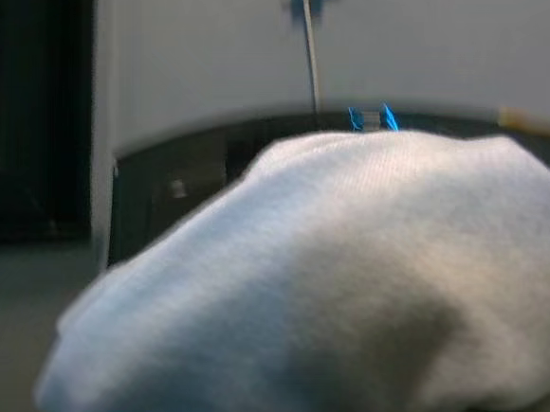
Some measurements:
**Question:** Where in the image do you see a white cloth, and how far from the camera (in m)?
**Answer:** [329, 288], 0.051 meters

